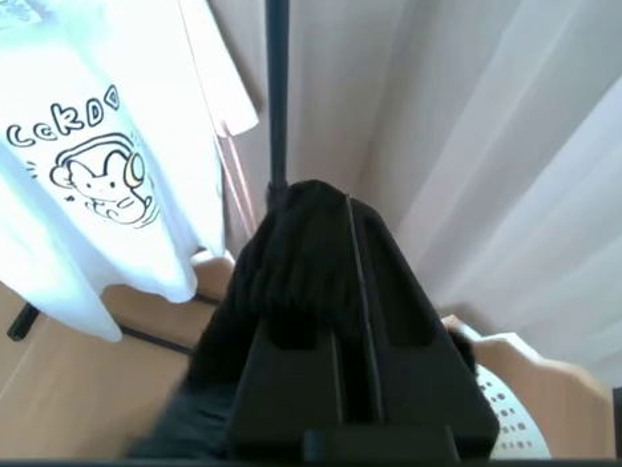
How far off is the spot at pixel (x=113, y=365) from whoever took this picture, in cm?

About 125.1cm

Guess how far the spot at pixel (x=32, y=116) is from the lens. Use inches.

About 20.8in

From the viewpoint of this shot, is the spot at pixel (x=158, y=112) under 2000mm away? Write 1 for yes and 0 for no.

1

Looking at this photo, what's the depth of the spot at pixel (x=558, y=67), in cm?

About 54.6cm

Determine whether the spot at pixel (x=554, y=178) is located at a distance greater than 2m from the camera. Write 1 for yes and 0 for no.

0

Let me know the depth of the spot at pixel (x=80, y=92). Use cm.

About 53.7cm

